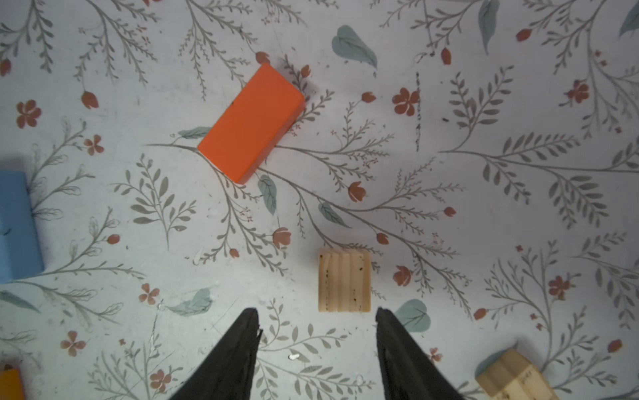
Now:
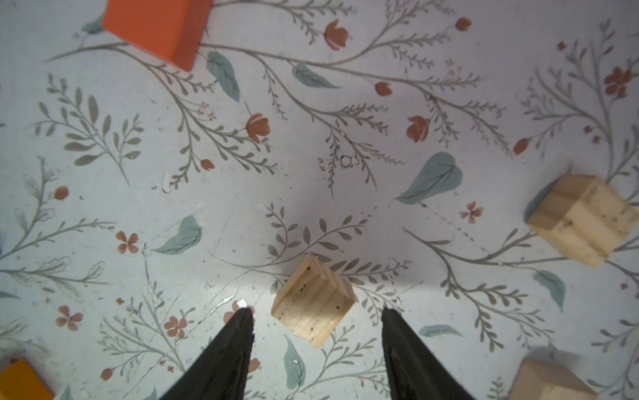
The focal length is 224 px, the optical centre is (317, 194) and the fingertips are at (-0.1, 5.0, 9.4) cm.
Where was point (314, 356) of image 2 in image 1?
out of view
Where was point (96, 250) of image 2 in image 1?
[121, 292]
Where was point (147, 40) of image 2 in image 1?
[224, 164]
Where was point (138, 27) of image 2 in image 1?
[222, 153]
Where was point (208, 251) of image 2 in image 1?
[211, 322]
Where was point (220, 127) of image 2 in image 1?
[253, 229]
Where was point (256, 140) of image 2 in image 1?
[277, 246]
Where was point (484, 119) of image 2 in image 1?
[454, 284]
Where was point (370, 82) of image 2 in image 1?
[373, 231]
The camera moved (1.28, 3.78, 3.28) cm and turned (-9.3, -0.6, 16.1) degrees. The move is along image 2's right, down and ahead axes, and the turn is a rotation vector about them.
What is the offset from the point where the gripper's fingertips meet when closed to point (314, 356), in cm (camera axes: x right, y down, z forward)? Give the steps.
Match in image 1: out of view, so can't triangulate
Depth by eye ≈ 12.6 cm
Right of the camera ≈ -0.2 cm
Down from the camera ≈ 8.6 cm
Offset = (right, down, depth) − fingertips = (-0.2, 8.6, 12.6) − (-0.1, 5.0, 9.4) = (-0.1, 3.6, 3.2) cm
Between the fingers? no
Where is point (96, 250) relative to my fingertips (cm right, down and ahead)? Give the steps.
Match in image 1: (121, 292)
Lens distortion: small
With the camera's turn undone = (121, 292) rotated by (9.3, 0.6, -16.1) degrees = (166, 296)
Shift in x = 166 − 96 = 70 px
Pixels from centre = 166 − 317 = -151 px
Depth = (focal length × move right − pixels from centre × move ahead) ÷ shift = (224 × 1.28 − (-151) × 3.28) ÷ 70 = (286.72 − (-495.28)) ÷ 70 = 782 ÷ 70 = 11.2 cm
Right of the camera ≈ -11.1 cm
Down from the camera ≈ 2.6 cm
Offset = (right, down, depth) − fingertips = (-11.1, 2.6, 11.2) − (-0.1, 5.0, 9.4) = (-11.0, -2.4, 1.8) cm
Between the fingers? no
